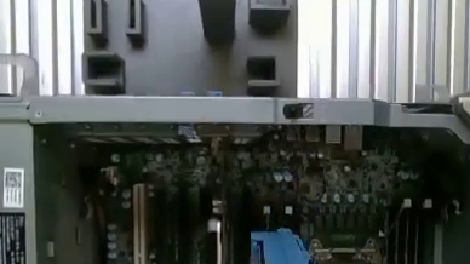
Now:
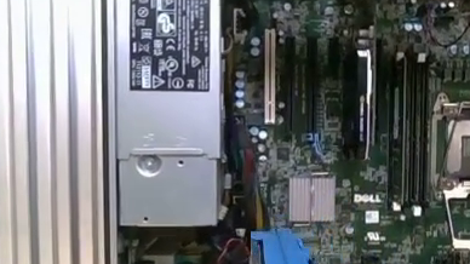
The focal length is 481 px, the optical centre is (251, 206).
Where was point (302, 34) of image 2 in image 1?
[174, 184]
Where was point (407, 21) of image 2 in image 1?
[278, 170]
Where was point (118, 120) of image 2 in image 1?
out of view
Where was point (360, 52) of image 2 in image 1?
[211, 225]
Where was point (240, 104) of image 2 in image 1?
[112, 256]
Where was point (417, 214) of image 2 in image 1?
out of view
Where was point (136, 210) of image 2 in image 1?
out of view
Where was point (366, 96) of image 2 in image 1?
out of view
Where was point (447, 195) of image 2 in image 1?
out of view
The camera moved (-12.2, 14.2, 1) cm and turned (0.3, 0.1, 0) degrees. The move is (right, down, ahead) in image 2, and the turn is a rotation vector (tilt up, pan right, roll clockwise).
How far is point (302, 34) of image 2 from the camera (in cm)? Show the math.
Match in image 1: (174, 184)
Lens distortion: small
With the camera's turn undone = (174, 184) rotated by (-0.3, -0.1, 0) degrees = (173, 187)
Disparity in y = 187 - 34 = 153 px
Pixels from centre = 187 - 206 = -19 px
Depth = (focal length · move down - pixels from centre · move ahead) / disparity = (481 · 14.2 - (-19) · 1) / 153 = (6830.2 - (-19)) / 153 = 6849.2 / 153 = 44.8 cm
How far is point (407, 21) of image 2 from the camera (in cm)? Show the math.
Match in image 1: (278, 170)
Lens distortion: small
With the camera's turn undone = (278, 170) rotated by (-0.3, -0.1, 0) degrees = (277, 173)
Disparity in y = 173 - 21 = 152 px
Pixels from centre = 173 - 206 = -33 px
Depth = (focal length · move down - pixels from centre · move ahead) / disparity = (481 · 14.2 - (-33) · 1) / 152 = (6830.2 - (-33)) / 152 = 6863.2 / 152 = 45.2 cm
